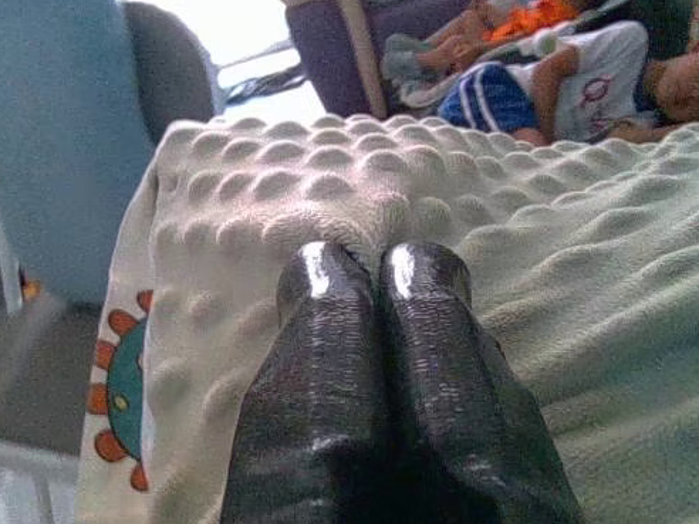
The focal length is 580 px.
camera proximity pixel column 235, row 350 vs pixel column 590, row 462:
Pixel column 590, row 462
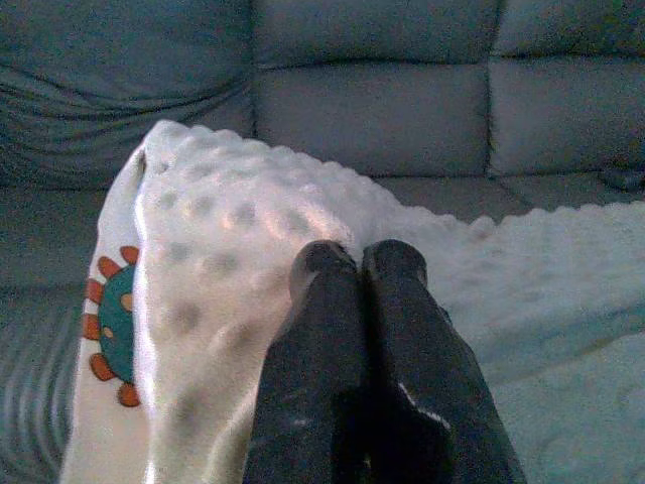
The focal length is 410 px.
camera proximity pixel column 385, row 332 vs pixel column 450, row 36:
Pixel column 385, row 332
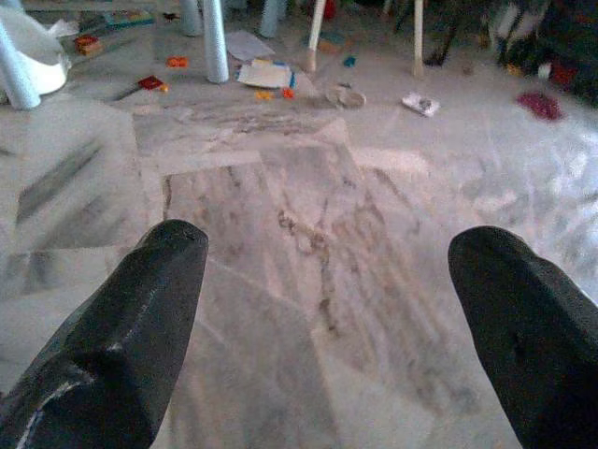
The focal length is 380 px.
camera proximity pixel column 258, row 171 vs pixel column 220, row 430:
Pixel column 220, row 430
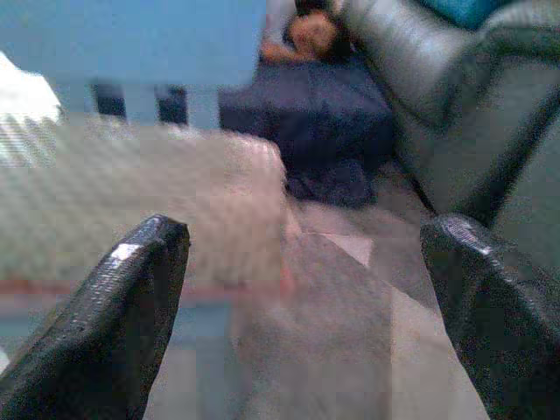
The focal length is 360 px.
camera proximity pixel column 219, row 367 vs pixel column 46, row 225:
Pixel column 46, row 225
